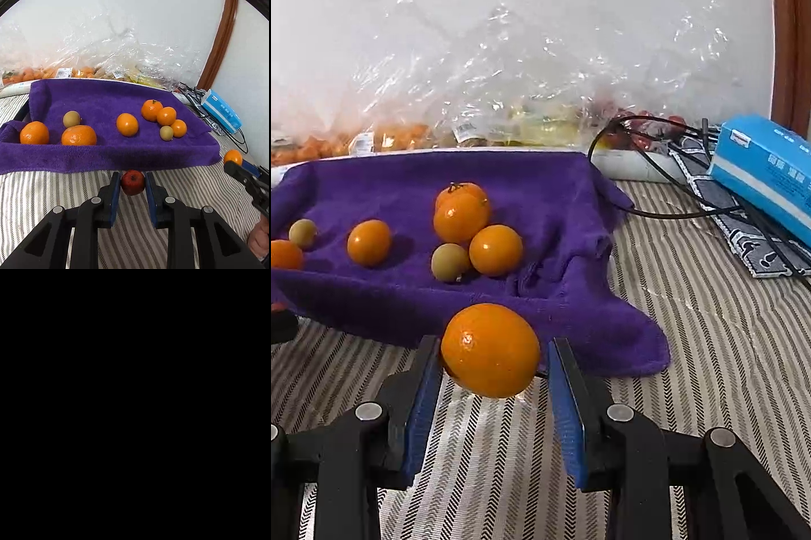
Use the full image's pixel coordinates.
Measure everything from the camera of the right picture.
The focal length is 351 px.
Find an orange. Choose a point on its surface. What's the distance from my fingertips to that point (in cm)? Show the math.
Where the fingertips would meet: at (497, 353), depth ≈ 12.9 cm
Orange: at (491, 349), depth ≈ 10.5 cm
Forward = object depth − fingertip depth = 10.5 − 12.9 = -2.4 cm
Right of the fingertips ≈ -0.2 cm
Down from the fingertips ≈ -0.8 cm
Straight-line distance = √(forward² + right² + down²) = √((-2.4)² + (-0.2)² + (-0.8)²) = 2.5 cm
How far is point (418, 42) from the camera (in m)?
0.436
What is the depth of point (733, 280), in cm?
20.4
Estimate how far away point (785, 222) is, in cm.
21.5
